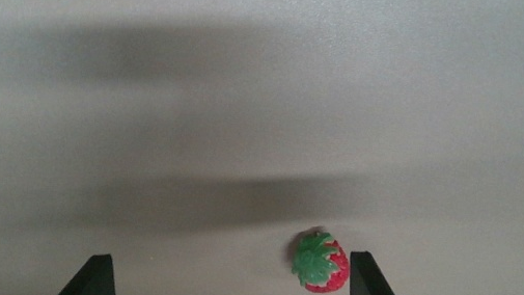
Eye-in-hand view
Q: pointing line of jaws within 30 mm of the small red strawberry
Format: JSON
A: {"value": false}
Q: How far ahead of the fingertips, along the approach axis, is the small red strawberry in millimeters? Roughly is fine. Format: JSON
A: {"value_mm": 49}
